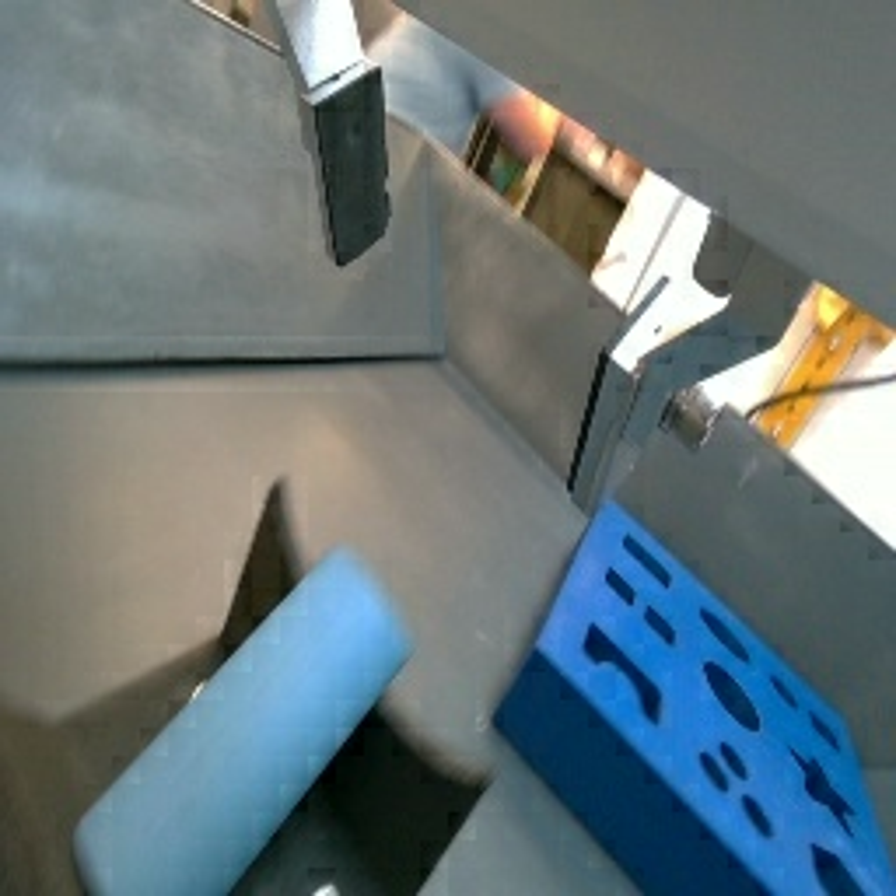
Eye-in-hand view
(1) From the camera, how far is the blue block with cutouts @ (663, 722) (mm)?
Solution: 302
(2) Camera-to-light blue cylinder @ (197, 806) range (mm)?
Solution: 157
